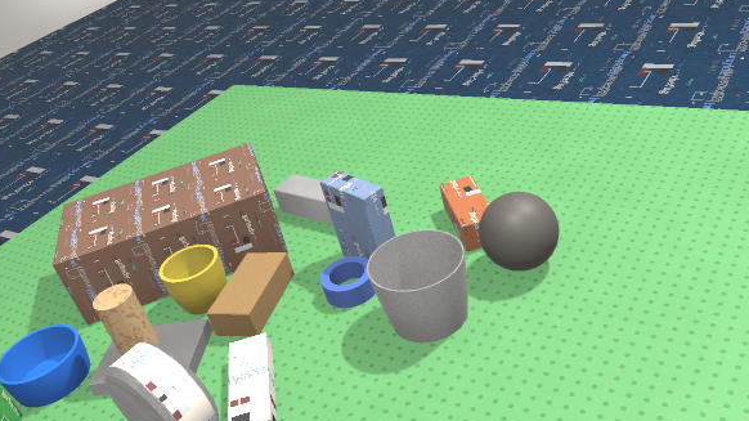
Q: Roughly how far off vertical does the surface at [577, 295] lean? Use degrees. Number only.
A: 90
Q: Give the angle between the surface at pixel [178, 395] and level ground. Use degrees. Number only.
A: 57
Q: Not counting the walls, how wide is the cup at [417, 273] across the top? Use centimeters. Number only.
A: 7
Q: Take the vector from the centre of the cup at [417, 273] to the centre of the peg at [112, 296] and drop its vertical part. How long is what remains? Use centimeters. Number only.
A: 25
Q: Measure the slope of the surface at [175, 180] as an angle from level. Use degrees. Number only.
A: 0
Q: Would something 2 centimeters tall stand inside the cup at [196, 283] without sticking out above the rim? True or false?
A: True
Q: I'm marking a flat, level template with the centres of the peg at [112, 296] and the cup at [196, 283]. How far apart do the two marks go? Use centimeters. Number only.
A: 8
